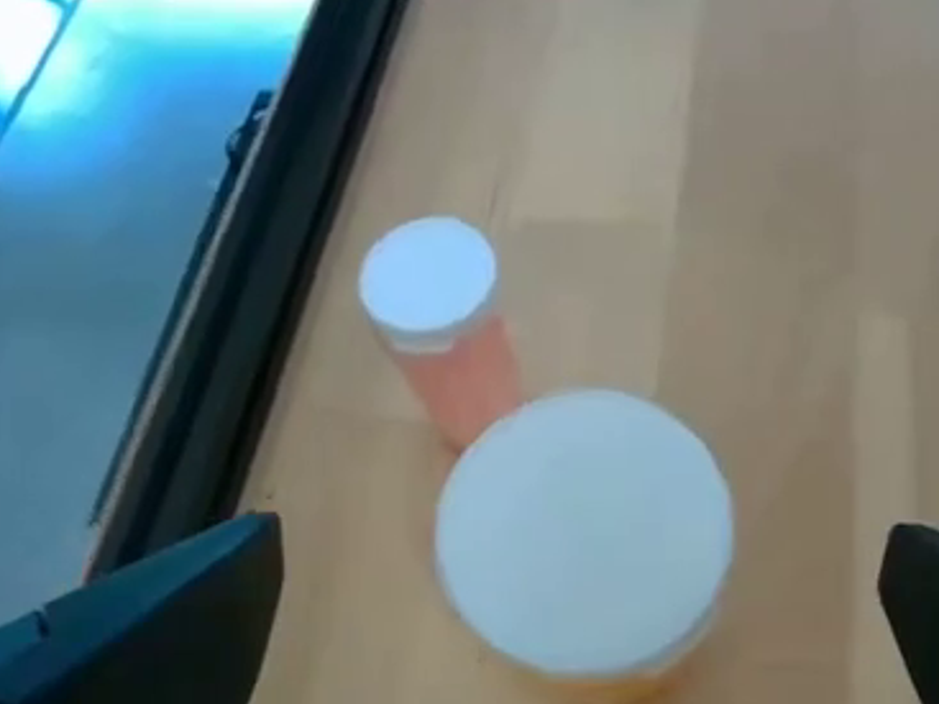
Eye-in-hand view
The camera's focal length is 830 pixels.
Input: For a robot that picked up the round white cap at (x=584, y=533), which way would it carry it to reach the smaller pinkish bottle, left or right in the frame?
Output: left
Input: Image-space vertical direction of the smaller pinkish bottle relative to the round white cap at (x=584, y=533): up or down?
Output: up
